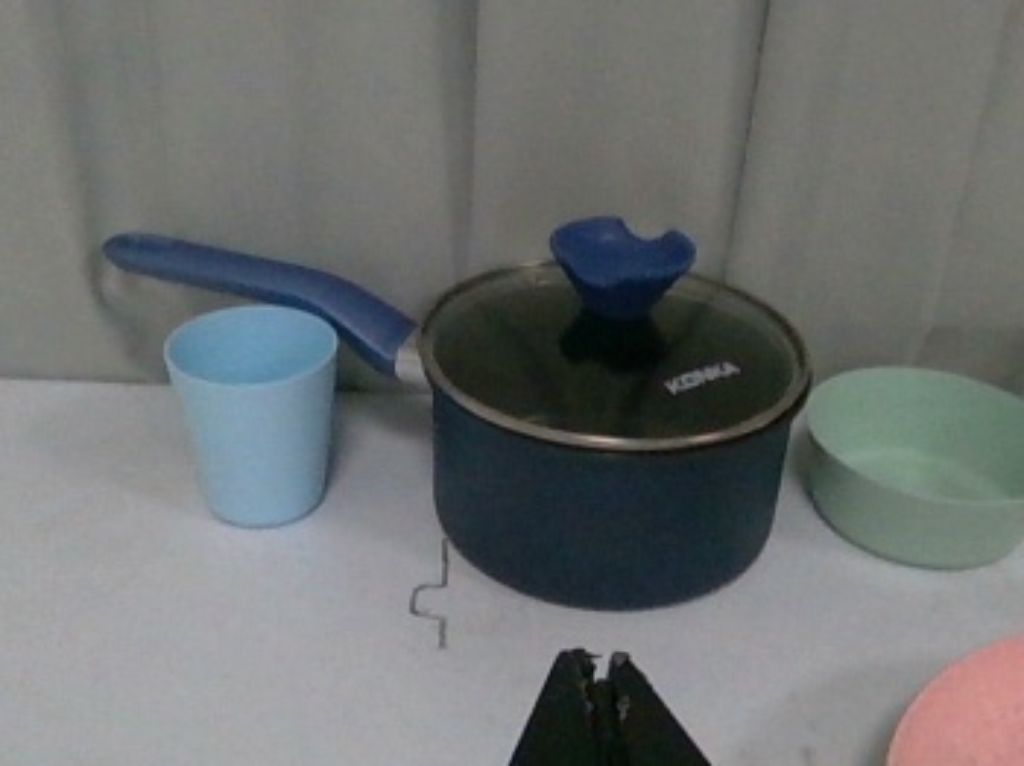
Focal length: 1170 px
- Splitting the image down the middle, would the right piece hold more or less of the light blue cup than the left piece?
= less
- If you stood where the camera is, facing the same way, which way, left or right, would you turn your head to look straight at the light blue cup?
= left
